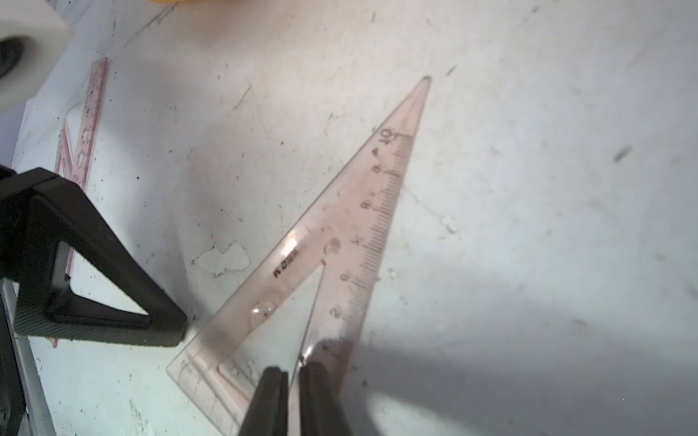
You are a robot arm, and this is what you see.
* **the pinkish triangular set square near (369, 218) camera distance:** 10 cm
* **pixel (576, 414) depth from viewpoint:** 8 cm
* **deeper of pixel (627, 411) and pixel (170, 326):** pixel (170, 326)
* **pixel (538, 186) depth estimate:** 8 cm
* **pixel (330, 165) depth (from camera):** 11 cm
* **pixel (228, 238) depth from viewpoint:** 13 cm
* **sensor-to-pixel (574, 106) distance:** 8 cm
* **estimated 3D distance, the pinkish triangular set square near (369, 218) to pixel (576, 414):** 6 cm
